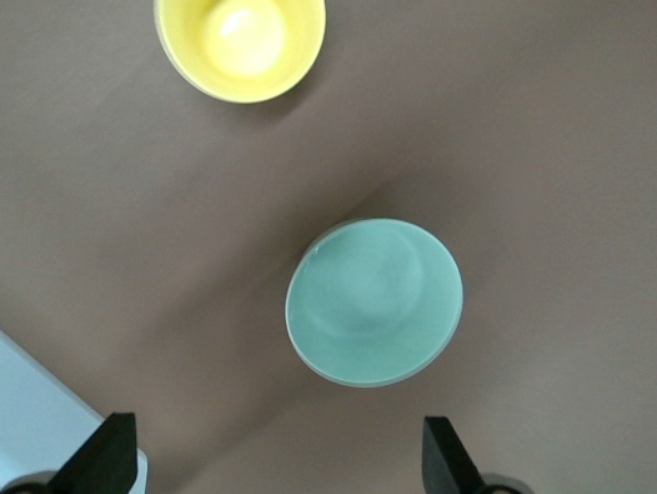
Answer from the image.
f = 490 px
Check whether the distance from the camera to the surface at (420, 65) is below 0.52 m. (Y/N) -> Y.
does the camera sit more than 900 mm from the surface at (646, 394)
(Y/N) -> N.
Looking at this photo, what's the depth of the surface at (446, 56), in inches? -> The surface at (446, 56) sits about 12.6 in away.
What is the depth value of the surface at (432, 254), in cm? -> The depth is 35.2 cm.
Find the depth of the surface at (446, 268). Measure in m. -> Somewhere near 0.346 m.
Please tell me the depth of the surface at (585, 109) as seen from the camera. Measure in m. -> I'd say 0.349 m.
